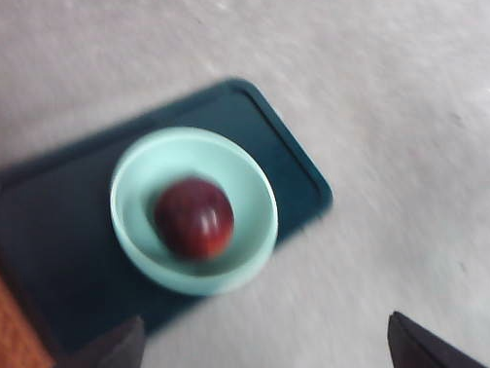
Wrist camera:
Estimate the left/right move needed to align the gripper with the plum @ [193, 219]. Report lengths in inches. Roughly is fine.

2in left, more or less.

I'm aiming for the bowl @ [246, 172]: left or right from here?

Left for the bowl @ [246, 172].

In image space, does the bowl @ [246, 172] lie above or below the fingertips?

In the shot, the bowl @ [246, 172] is above the fingertips.

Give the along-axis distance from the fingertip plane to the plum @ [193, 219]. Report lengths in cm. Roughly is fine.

20cm from the fingertips.

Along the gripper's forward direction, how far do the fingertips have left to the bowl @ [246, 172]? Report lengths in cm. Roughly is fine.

25cm or so.

